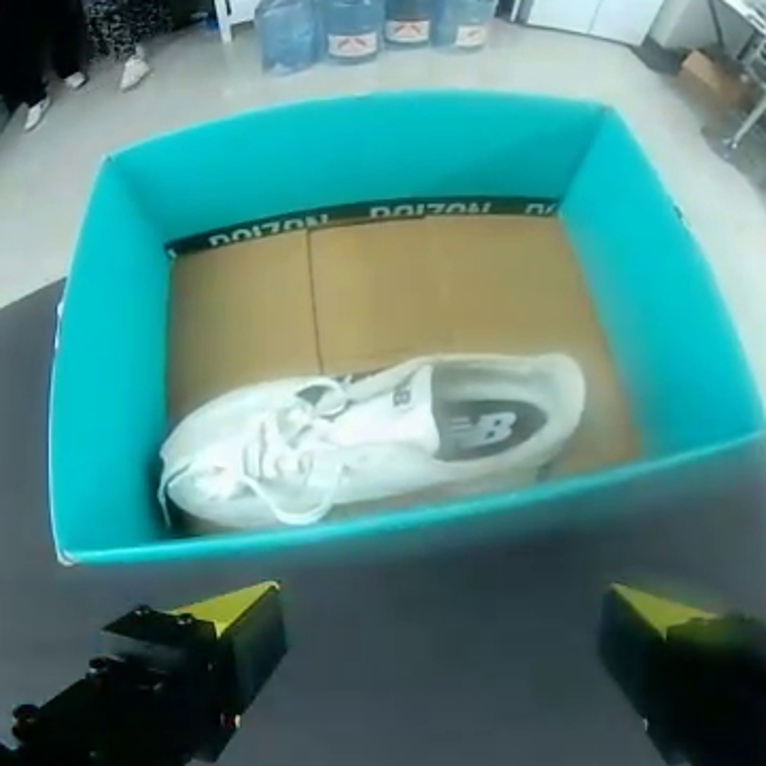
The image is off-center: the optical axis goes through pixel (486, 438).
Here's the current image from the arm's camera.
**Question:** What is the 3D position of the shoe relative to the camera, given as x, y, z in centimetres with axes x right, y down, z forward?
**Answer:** -4.4, 0.4, 24.1

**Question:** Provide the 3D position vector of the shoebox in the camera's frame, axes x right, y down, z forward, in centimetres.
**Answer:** -1.1, 3.9, 18.7

